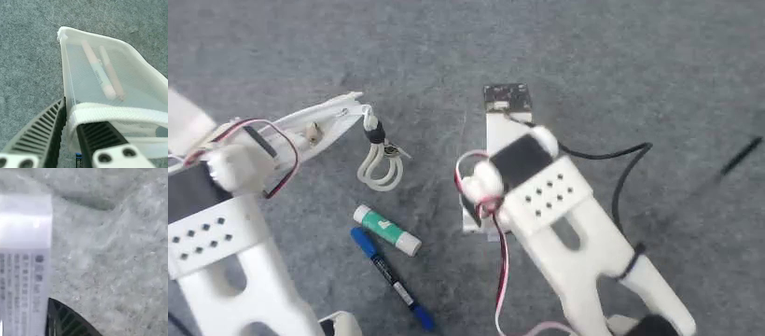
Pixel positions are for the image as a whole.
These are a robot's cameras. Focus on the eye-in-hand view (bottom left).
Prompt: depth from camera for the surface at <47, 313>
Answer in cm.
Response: Approximately 12.7 centimeters

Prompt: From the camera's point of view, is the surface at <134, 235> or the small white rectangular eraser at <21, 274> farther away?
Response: The surface at <134, 235>

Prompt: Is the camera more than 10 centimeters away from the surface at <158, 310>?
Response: Yes

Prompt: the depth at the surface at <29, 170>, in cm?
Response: Approximately 19.6 centimeters

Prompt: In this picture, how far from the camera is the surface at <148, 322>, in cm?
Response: Approximately 23.7 centimeters

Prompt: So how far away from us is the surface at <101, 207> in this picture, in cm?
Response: Approximately 20.6 centimeters

